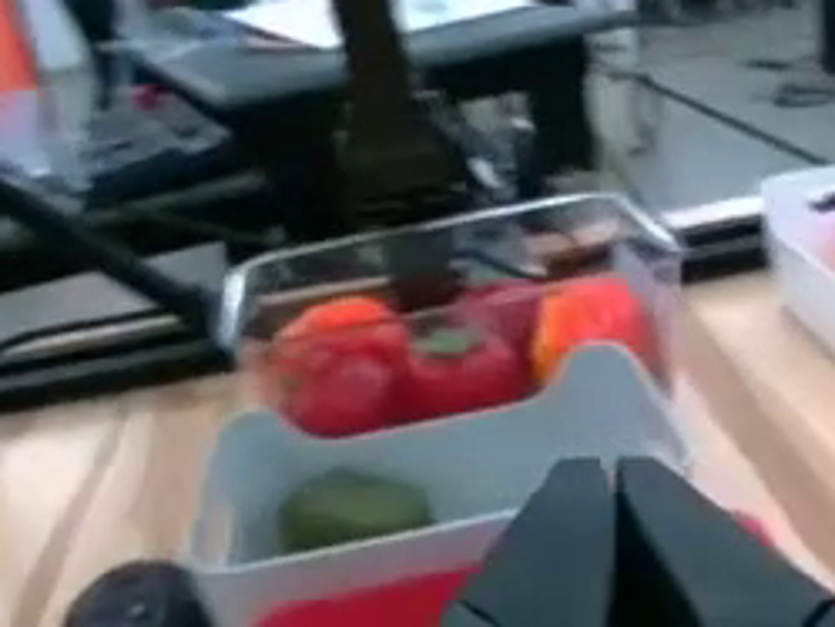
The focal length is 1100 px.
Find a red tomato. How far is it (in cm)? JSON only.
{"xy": [467, 367], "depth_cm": 59.2}
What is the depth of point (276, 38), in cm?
170.2
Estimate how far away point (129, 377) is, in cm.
83.2
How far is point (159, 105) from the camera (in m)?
1.663
